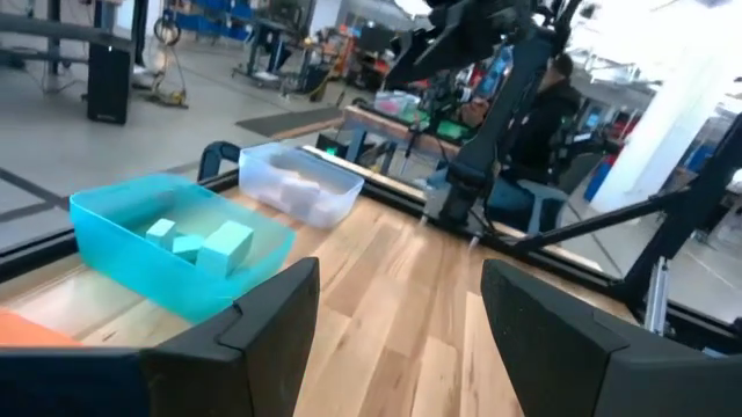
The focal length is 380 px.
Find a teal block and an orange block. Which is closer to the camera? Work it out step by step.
Teal block: pixel (225, 248), depth ≈ 35.6 cm
Orange block: pixel (21, 334), depth ≈ 21.9 cm
Depths: 21.9 < 35.6
Closer to the camera: orange block
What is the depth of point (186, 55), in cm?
517.5
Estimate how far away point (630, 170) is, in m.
3.751
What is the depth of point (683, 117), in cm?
342.1
